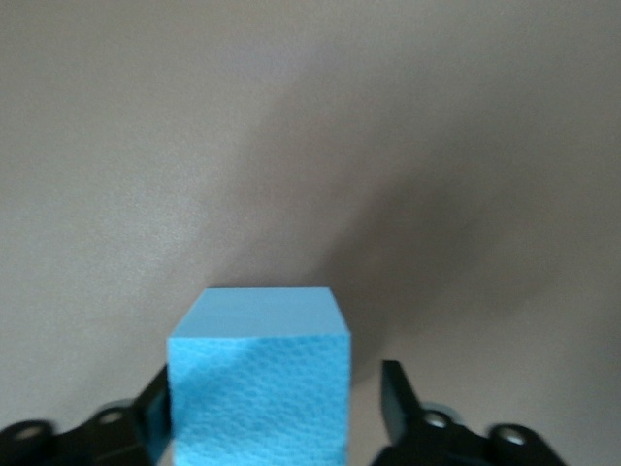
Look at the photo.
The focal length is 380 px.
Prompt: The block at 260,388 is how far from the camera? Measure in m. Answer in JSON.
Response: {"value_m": 0.122}

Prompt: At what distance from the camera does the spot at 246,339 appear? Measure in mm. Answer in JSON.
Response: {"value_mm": 120}

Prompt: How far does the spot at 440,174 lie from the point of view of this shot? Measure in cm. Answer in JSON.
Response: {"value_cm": 18.2}

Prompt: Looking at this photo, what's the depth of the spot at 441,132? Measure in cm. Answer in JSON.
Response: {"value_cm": 18.0}

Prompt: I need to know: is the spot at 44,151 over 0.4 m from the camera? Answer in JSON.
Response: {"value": false}

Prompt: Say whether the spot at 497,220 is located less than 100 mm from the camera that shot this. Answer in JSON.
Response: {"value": false}

